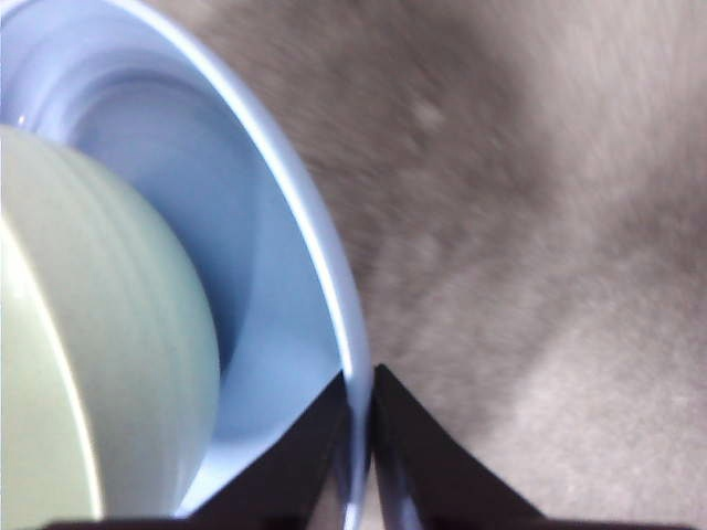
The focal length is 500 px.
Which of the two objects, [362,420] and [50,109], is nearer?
[362,420]

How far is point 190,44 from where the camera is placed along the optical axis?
12.6 centimetres

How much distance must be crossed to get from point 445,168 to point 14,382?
0.542 feet

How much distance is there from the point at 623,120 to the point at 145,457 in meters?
0.145

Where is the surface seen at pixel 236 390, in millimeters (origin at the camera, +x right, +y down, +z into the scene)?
(-41, 41, 163)

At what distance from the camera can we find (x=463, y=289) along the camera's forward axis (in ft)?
0.513

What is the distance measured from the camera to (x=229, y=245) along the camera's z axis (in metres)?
0.157

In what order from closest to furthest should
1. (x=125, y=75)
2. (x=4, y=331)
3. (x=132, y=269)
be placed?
(x=132, y=269) → (x=125, y=75) → (x=4, y=331)

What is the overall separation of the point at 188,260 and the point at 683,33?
14.9 cm

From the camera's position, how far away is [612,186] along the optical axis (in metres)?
0.134

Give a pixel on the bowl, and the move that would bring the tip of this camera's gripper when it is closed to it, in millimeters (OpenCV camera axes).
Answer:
(101, 366), offset (-57, -8, -16)

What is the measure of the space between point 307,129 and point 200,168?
44 millimetres

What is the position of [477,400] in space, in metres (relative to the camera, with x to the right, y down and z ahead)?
(0.036, 0.043, 0.158)

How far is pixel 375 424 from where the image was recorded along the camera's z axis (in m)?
0.106

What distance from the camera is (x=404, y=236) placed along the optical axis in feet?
0.538

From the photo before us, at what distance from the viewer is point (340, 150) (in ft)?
0.568

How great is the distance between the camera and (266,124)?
0.120 metres

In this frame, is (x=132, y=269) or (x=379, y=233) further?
(x=379, y=233)
